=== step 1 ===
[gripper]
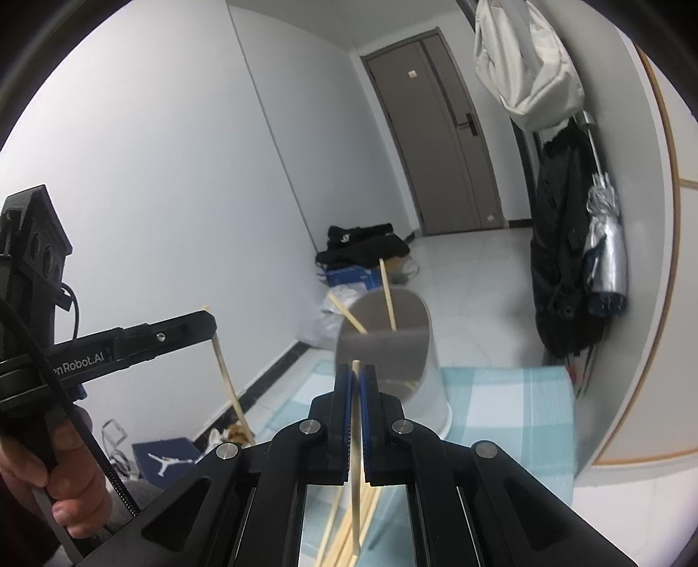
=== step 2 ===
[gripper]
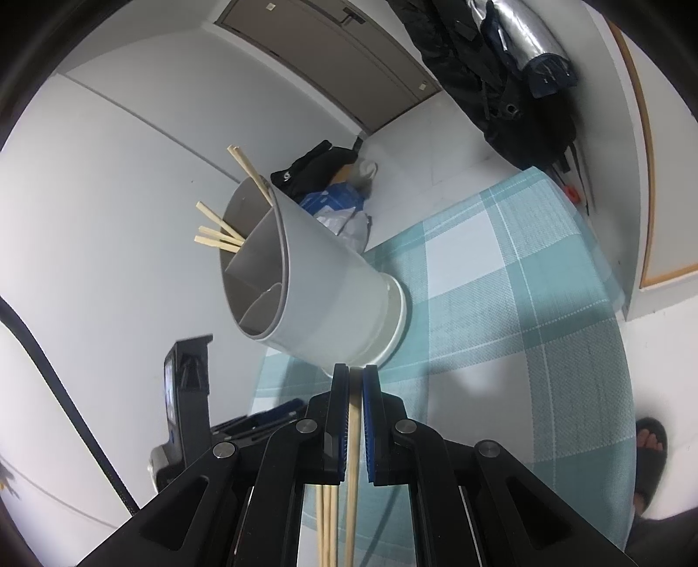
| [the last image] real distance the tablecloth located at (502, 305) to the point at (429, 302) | 7.0 cm |
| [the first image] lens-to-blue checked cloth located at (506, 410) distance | 28.7 cm |
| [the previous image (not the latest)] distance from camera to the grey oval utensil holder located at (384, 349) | 28.8 cm |
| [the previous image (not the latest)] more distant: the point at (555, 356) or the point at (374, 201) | the point at (374, 201) |
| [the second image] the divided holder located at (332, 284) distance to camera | 18.9 cm |
